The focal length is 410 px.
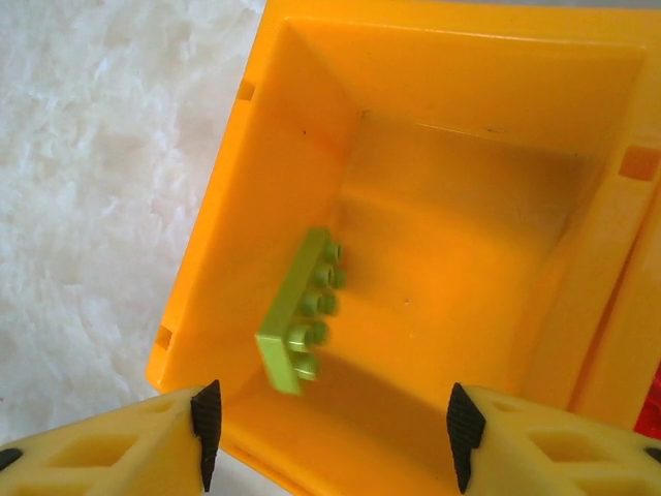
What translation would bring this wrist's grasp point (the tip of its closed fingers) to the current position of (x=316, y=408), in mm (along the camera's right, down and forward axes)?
(-7, 39, 101)

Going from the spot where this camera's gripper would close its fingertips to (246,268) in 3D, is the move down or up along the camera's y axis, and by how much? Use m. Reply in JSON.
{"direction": "up", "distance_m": 0.029}

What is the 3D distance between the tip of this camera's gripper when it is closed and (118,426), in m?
0.044

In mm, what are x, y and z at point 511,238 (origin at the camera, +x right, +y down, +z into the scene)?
(75, -6, 167)

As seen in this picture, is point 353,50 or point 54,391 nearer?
point 353,50

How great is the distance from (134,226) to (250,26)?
0.144m

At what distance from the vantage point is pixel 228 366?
168 millimetres

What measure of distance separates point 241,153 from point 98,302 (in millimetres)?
198

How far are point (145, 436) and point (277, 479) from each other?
10.3 cm

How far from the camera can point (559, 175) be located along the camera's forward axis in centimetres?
16.1

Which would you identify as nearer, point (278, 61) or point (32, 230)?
point (278, 61)

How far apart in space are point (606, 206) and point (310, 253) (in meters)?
0.109

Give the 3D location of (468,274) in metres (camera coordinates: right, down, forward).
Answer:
(0.059, 0.009, 0.174)

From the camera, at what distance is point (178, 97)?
10.16 inches

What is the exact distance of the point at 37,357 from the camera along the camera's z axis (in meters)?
0.293

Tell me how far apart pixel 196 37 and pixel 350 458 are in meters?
0.256

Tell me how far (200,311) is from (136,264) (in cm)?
14.2

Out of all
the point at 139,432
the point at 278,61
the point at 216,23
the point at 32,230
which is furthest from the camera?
the point at 32,230

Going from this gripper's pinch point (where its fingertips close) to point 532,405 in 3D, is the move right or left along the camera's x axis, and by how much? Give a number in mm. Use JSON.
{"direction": "right", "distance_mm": 38}

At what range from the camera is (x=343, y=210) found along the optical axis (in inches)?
7.88

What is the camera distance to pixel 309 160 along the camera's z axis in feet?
0.555

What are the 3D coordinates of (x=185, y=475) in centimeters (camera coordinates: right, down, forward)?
(-2.7, 4.2, 7.5)

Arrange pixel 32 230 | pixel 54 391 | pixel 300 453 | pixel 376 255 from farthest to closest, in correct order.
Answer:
1. pixel 32 230
2. pixel 54 391
3. pixel 376 255
4. pixel 300 453

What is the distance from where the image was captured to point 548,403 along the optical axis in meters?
0.091

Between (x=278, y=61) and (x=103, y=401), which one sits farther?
(x=103, y=401)

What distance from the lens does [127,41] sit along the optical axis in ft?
0.933

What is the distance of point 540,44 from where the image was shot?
0.103 meters
